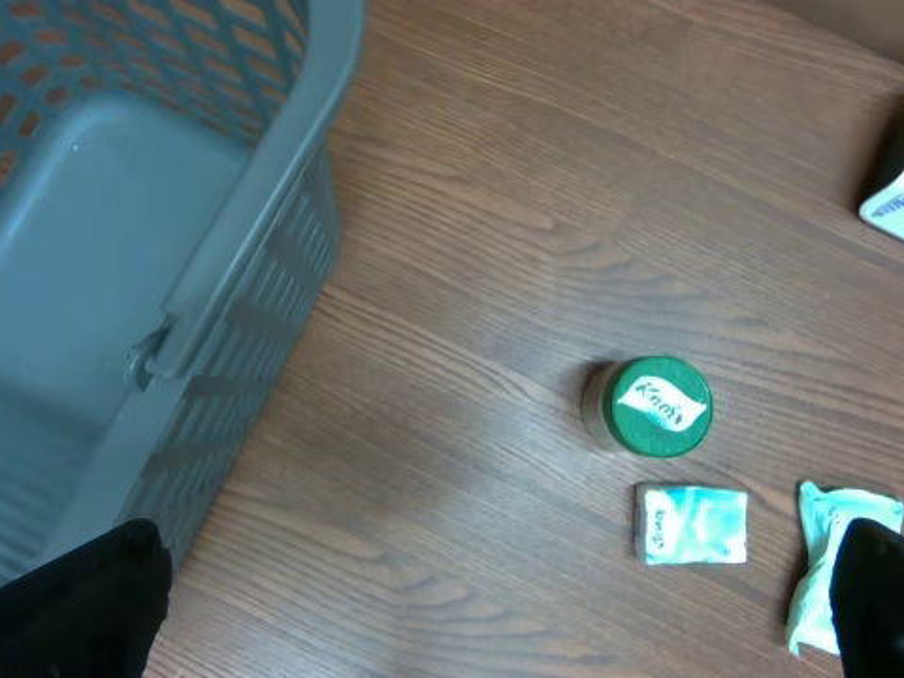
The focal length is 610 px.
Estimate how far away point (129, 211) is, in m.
0.447
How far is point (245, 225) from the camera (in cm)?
19.2
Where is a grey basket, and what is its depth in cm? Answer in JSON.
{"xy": [100, 217], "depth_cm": 44.5}
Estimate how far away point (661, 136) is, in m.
0.497
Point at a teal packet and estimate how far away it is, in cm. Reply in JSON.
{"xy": [690, 530], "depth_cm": 43.5}
